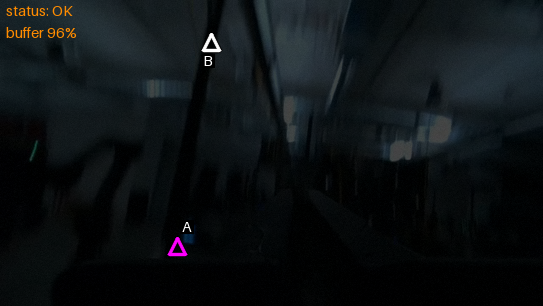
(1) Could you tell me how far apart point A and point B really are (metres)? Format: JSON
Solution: {"value_m": 0.61}
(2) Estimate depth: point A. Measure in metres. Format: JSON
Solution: {"value_m": 0.78}
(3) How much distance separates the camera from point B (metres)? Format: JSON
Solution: {"value_m": 0.84}
